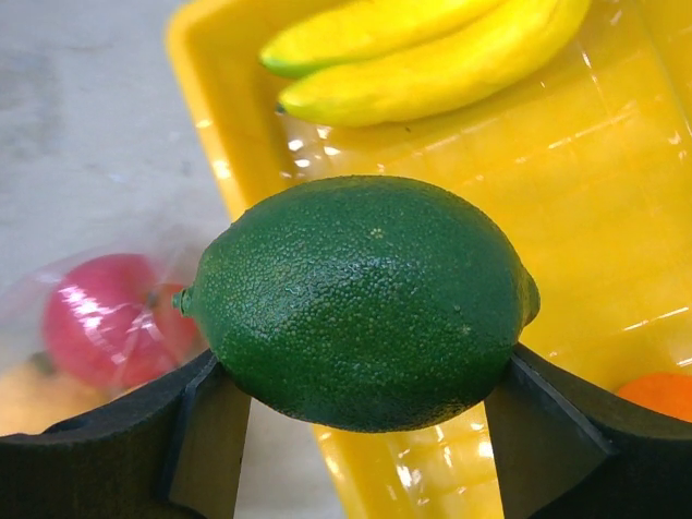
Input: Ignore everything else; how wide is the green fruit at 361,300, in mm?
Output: To grasp the green fruit at 361,300, the gripper must open about 72 millimeters.
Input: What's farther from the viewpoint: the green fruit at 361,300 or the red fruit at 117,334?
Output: Of the green fruit at 361,300 and the red fruit at 117,334, the camera is farther from the red fruit.
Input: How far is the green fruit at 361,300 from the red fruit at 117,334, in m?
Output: distance from the green fruit at 361,300 to the red fruit at 117,334 is roughly 0.198 meters
